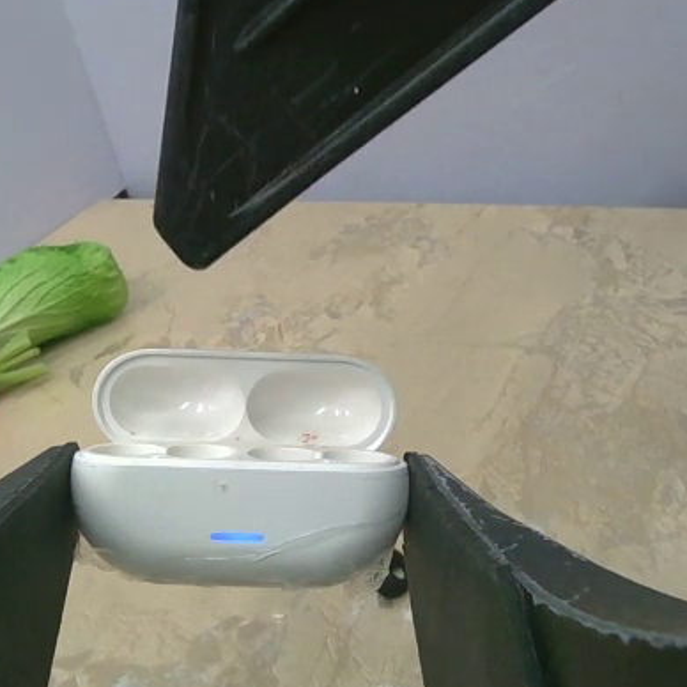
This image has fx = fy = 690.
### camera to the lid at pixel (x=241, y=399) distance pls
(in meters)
0.153

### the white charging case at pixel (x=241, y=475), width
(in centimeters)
6.4

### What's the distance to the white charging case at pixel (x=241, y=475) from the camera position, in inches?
5.0

